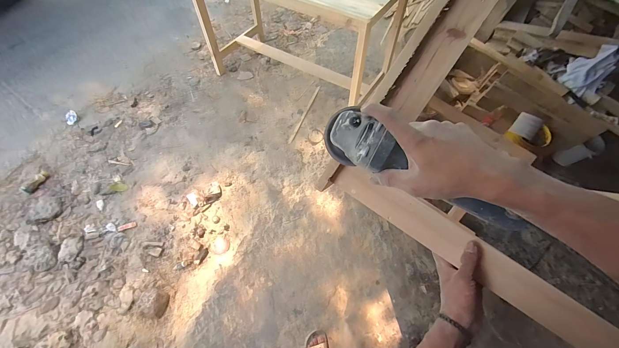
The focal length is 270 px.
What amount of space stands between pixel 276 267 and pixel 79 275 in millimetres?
1015

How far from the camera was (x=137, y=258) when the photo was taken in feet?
4.649

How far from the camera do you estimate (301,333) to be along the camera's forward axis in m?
1.223

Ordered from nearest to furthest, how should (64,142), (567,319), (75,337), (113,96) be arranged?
(567,319) < (75,337) < (64,142) < (113,96)

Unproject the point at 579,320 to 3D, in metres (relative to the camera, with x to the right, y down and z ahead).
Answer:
(0.409, 0.222, 0.405)

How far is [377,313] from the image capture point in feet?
4.214

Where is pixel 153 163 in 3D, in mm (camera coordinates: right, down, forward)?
(-984, -68, 1691)

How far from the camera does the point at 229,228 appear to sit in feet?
4.771

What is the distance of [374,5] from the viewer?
1.149 meters

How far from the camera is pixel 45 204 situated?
1535mm

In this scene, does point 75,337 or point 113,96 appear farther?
point 113,96

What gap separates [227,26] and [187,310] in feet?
7.666

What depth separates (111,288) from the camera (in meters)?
1.338

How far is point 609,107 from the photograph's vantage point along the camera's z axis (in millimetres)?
1513

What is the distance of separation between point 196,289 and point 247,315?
293 millimetres

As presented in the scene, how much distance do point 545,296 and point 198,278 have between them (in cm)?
134.0

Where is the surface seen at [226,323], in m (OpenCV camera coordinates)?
(-0.375, 0.680, 1.213)

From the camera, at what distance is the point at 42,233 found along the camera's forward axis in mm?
1457

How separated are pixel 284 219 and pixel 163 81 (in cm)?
149.5

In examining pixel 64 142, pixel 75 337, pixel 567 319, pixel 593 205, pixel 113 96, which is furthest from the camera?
pixel 113 96

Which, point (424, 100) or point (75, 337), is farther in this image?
point (75, 337)

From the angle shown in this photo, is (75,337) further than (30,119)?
No

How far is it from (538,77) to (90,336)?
107.35 inches
